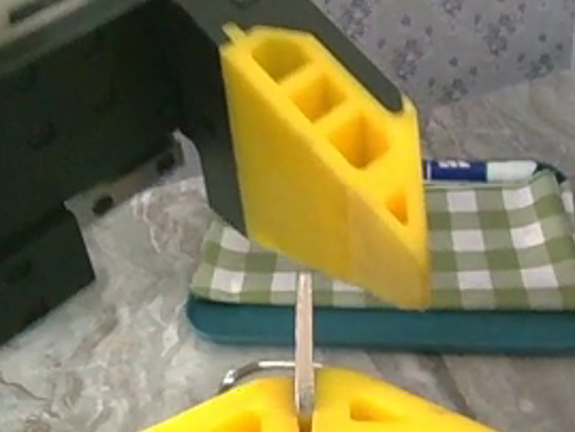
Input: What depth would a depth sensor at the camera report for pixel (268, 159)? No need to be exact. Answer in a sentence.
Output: Seen from the camera, pixel (268, 159) lies at a depth of 178 millimetres.
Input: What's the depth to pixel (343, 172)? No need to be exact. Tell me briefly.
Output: The range from the camera to pixel (343, 172) is 159 millimetres.
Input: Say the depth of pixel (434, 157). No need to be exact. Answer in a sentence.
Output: In this image, the depth of pixel (434, 157) is roughly 799 millimetres.
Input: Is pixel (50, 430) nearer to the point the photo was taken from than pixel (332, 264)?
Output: No
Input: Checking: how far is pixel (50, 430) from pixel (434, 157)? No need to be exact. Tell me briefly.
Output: The 3D distance between pixel (50, 430) and pixel (434, 157) comes to 418 millimetres.
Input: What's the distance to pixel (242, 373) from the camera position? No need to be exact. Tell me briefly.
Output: Looking through the camera, pixel (242, 373) is about 617 millimetres away.
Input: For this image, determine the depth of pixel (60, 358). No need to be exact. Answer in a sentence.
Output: The estimated depth of pixel (60, 358) from the camera is 647 millimetres.
